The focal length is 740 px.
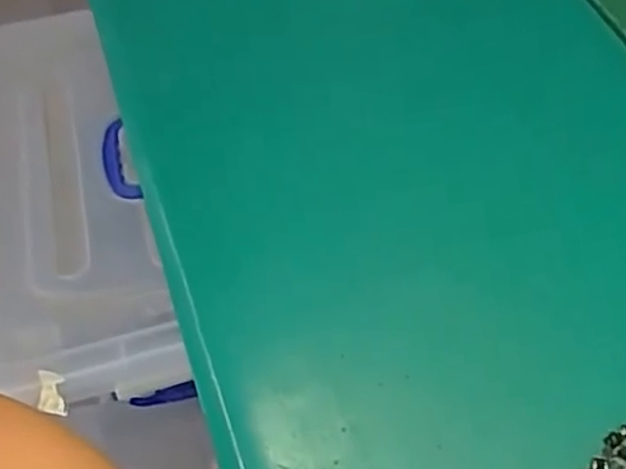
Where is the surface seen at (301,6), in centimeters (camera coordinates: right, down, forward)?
(-0.4, -16.0, 56.4)

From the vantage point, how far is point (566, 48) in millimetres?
506

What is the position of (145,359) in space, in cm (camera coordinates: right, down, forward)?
(-16.7, 13.1, 77.6)

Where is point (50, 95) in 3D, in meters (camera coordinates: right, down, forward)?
(-0.341, -0.177, 1.082)

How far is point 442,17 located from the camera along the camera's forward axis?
53.7 centimetres

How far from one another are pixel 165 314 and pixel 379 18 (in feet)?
1.33

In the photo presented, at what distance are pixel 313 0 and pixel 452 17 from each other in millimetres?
100

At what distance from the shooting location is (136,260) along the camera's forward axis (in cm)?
87.4

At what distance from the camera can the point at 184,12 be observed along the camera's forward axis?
632 mm

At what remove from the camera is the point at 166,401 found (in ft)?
2.73

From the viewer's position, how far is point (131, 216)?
3.053 feet

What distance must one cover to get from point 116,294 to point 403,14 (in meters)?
0.46

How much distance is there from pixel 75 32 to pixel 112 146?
0.706ft

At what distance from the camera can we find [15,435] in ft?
1.07

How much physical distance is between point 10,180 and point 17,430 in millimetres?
768

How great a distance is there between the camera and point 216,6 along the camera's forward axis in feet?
1.98

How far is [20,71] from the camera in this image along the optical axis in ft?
3.58
